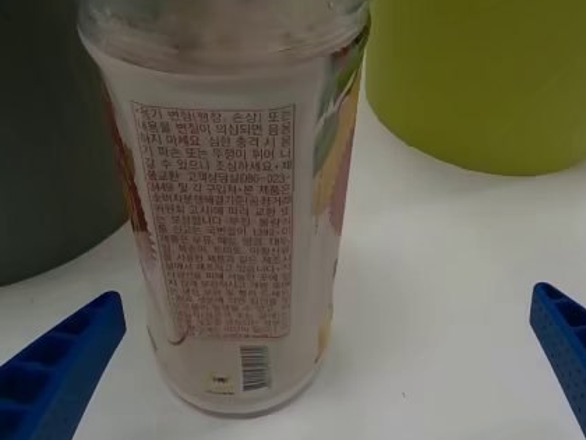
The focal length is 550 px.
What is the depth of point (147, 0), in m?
0.105
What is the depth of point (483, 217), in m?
0.282
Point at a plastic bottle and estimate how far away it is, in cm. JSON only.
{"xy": [223, 4], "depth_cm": 10.4}
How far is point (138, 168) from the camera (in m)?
0.129
